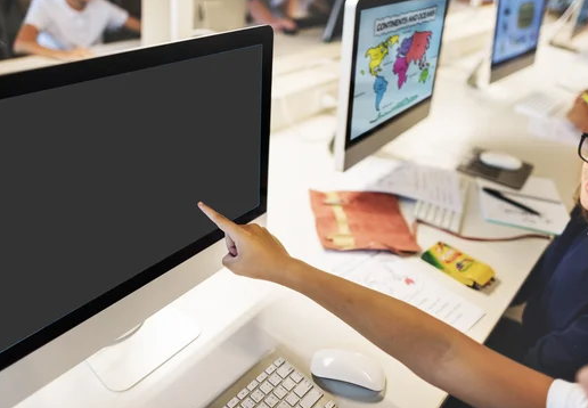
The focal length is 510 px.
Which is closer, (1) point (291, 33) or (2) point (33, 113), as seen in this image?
(2) point (33, 113)

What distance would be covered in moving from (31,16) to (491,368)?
220cm

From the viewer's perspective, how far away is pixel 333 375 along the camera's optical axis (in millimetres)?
780

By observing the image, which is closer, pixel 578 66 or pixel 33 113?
pixel 33 113

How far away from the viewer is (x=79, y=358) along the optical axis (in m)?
0.66

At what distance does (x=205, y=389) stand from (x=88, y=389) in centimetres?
17

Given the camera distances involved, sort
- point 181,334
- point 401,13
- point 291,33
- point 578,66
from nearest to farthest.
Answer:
point 181,334 → point 401,13 → point 291,33 → point 578,66

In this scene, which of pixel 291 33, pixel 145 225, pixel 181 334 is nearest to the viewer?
pixel 145 225

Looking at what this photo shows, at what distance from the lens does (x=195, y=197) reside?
742 mm

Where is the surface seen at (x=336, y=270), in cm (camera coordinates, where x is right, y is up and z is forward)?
(9, -13, 103)

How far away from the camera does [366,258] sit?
1076mm

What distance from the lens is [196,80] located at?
0.66 meters

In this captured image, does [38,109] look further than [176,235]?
No

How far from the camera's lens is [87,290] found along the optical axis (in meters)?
0.65

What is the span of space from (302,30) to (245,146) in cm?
158

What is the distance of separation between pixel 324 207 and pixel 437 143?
0.62 metres

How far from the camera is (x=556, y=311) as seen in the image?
3.61 ft

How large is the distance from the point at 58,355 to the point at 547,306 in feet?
3.25

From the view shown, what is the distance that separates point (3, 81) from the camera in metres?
0.49

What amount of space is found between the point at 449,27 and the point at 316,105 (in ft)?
4.64

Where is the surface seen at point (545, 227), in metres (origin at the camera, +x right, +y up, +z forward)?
(0.61, -0.06, 1.23)

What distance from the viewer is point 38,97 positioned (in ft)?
1.70

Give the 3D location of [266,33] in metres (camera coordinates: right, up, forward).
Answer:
(-0.04, 0.24, 0.72)
